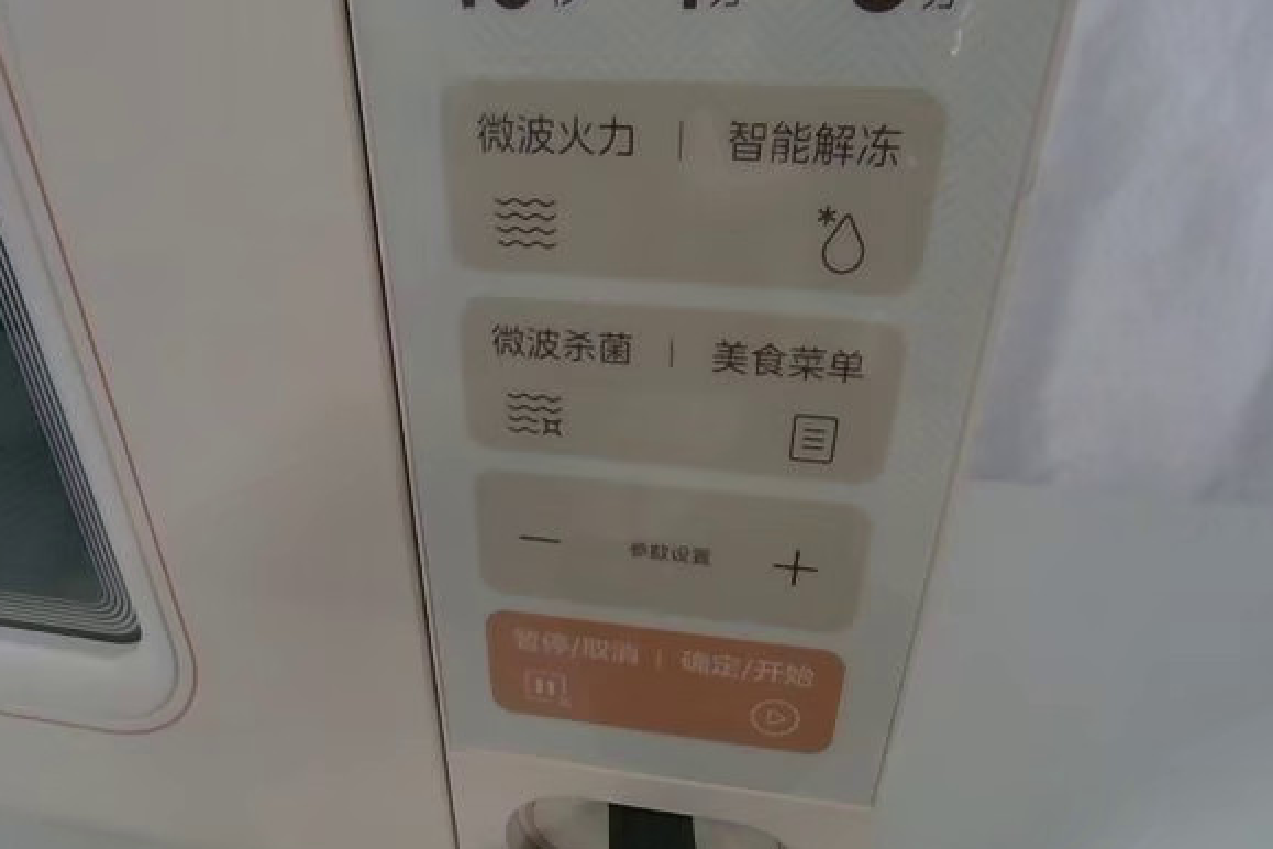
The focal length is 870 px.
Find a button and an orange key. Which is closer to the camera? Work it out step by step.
Button: at (559, 830), depth ≈ 17.1 cm
Orange key: at (662, 680), depth ≈ 14.3 cm
Comparison: 14.3 < 17.1
Closer: orange key
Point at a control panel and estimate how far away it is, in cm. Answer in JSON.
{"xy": [662, 401], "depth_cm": 11.7}
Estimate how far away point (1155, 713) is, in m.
0.26
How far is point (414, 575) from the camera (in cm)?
14.2
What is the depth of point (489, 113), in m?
0.10
